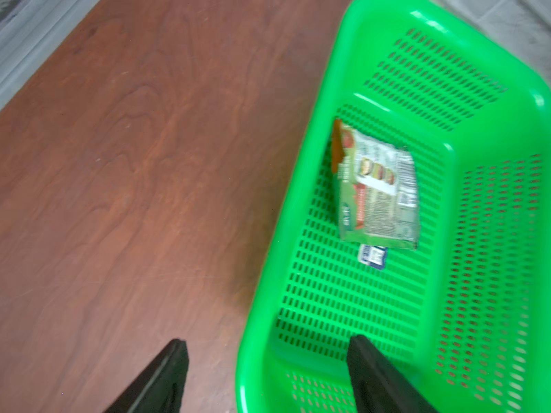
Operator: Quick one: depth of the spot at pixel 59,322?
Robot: 19.1cm
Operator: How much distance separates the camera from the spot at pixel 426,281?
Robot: 28.1cm
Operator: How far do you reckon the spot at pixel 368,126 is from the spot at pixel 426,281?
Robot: 19.0cm
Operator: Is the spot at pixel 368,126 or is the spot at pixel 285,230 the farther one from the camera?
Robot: The spot at pixel 368,126
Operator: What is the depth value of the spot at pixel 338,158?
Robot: 24.6cm
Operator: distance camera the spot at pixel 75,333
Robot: 19.2cm
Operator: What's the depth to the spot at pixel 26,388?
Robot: 17.9cm
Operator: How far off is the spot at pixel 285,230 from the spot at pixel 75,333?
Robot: 20.3cm
